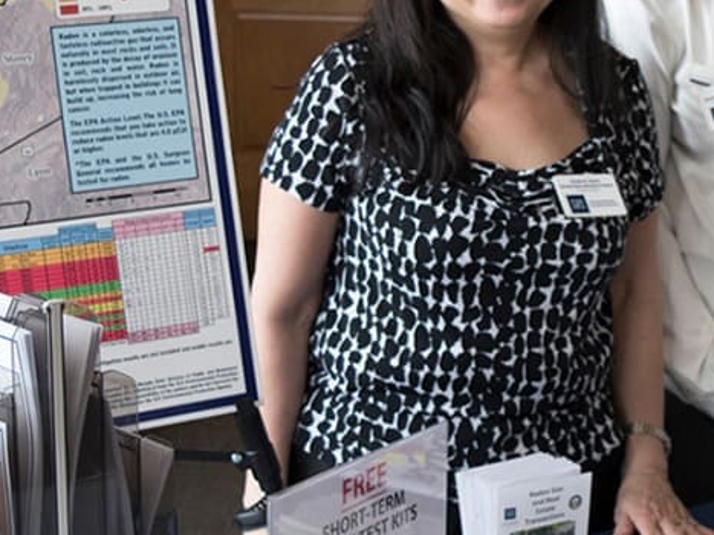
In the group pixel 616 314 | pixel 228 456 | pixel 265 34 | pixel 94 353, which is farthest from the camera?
pixel 265 34

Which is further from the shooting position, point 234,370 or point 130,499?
point 234,370

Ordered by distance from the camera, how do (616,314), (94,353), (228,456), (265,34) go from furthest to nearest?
(265,34)
(616,314)
(228,456)
(94,353)

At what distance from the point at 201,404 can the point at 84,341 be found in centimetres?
66

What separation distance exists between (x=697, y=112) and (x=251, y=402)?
68 cm

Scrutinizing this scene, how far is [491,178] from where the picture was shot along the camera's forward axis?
1770mm

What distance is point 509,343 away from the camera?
1785mm

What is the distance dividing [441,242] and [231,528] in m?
1.84

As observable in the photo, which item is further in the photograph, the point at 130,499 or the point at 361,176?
the point at 361,176

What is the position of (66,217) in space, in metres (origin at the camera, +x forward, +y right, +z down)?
(1.82, -0.32, -0.06)

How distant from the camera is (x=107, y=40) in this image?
5.98 feet

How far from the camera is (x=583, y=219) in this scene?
5.80 feet

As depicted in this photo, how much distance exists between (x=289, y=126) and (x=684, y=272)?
59 cm

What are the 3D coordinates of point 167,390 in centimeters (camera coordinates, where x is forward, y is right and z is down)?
(189, -22, 14)

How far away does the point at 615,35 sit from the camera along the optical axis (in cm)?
207

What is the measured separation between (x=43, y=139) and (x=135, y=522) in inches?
23.4

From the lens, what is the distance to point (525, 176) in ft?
5.84

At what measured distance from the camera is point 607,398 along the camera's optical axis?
1.93 metres

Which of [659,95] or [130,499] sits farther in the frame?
[659,95]

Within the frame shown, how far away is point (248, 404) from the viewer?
1.83m

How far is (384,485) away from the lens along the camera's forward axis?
48.7 inches

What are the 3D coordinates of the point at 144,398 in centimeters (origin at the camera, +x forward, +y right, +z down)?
(188, -24, 15)

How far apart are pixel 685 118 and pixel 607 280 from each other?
29cm
